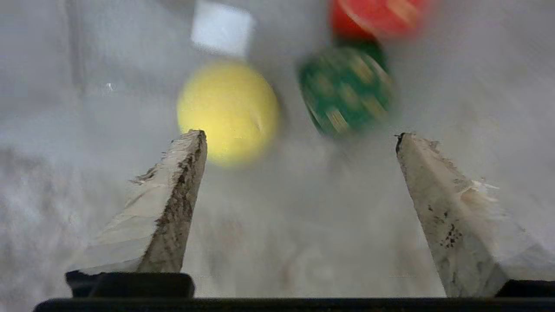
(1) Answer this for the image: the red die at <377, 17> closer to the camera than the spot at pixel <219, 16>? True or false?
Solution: true
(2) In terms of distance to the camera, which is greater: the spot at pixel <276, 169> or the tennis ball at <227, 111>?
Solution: the spot at pixel <276, 169>
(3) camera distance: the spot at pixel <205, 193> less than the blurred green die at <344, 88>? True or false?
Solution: false
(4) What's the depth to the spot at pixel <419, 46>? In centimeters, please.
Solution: 19.0 cm
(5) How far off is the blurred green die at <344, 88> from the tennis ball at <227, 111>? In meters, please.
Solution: 0.069 m
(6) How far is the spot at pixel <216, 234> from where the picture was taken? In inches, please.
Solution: 11.4 in
